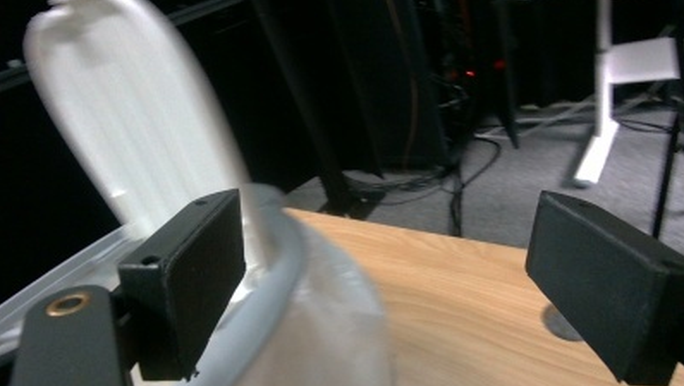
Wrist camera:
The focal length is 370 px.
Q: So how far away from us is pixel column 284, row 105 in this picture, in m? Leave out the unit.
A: 1.57
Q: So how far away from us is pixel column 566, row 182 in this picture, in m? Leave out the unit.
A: 1.47
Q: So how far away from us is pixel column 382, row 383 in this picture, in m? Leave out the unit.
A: 0.18
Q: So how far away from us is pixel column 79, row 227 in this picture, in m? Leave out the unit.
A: 1.09
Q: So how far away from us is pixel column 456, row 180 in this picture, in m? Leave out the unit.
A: 1.72
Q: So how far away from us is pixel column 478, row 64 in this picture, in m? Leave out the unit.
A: 1.93
